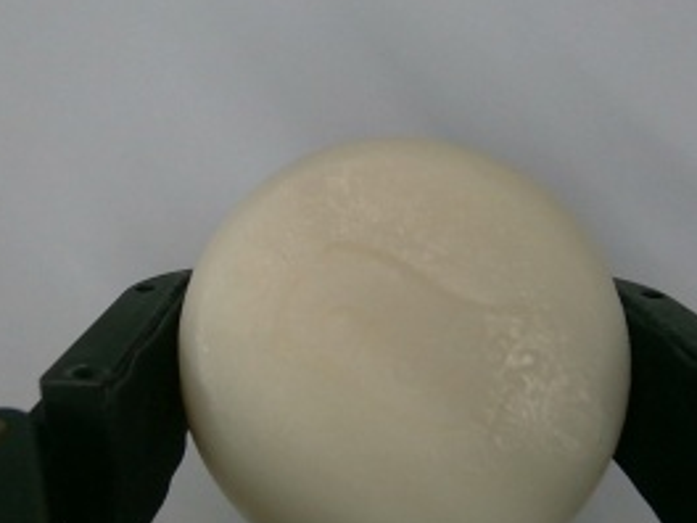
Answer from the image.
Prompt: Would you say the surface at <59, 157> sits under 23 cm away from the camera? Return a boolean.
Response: true

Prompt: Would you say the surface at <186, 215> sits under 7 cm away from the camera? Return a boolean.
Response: false

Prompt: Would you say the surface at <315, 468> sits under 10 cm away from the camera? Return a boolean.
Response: true

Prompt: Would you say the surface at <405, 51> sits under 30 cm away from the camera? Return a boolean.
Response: true

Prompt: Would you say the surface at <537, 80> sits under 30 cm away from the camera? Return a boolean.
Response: true

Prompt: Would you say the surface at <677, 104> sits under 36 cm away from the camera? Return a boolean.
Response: true

